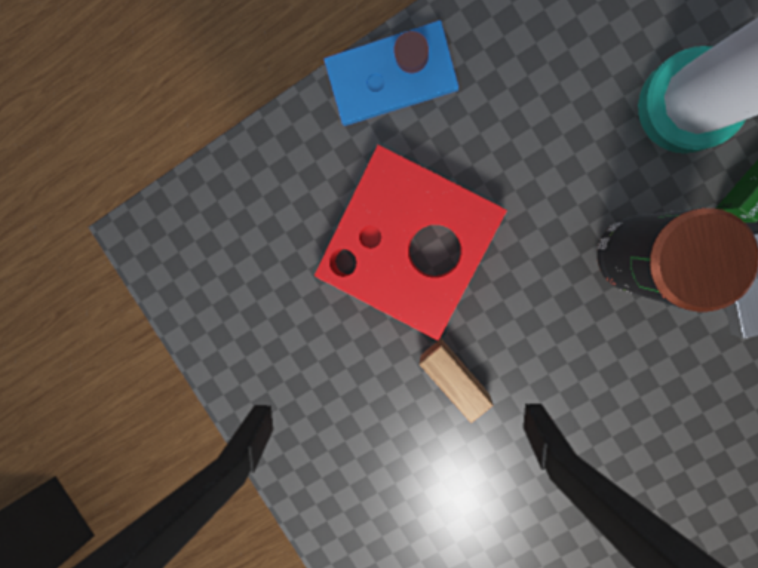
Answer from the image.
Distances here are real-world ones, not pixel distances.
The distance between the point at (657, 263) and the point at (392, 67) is 28.7 centimetres.
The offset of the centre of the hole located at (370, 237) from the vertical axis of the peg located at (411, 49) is 17.6 centimetres.
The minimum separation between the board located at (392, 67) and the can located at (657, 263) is 19.6 centimetres.
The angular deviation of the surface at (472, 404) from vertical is 90 degrees.
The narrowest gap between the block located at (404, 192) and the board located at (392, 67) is 3.3 centimetres.
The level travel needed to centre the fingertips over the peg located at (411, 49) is 23.1 centimetres.
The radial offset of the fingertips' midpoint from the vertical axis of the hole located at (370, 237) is 7.9 centimetres.
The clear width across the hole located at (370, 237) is 2.2 centimetres.
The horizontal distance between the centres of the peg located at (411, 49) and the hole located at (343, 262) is 20.6 centimetres.
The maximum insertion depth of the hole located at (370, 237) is 1.4 centimetres.
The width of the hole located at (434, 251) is 5.1 centimetres.
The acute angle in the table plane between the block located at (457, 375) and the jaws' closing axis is 48 degrees.
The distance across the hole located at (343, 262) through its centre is 2.7 centimetres.
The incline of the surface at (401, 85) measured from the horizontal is 0 degrees.
